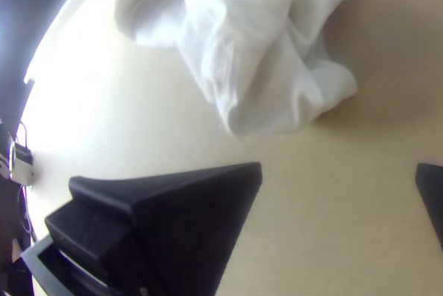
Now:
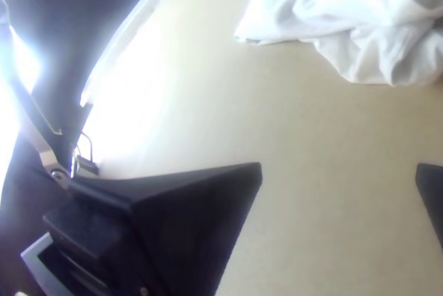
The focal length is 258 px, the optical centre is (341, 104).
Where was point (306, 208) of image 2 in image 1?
hidden
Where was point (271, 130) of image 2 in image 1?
[148, 161]
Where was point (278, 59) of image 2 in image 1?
[166, 77]
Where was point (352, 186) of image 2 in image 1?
hidden
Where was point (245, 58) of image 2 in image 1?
[142, 69]
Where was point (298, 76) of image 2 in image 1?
[178, 103]
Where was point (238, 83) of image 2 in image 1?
[131, 98]
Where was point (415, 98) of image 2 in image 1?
[286, 159]
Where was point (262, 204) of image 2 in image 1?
hidden
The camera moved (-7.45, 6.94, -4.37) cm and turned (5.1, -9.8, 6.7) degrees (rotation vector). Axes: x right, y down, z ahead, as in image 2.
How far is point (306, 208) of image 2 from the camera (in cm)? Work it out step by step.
Same point in image 1: hidden, so can't triangulate
Estimated depth ≈ 21.8 cm
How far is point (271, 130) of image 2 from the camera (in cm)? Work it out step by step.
Same point in image 1: (148, 161)
Lens distortion: too large to triangulate
Estimated depth ≈ 26.8 cm
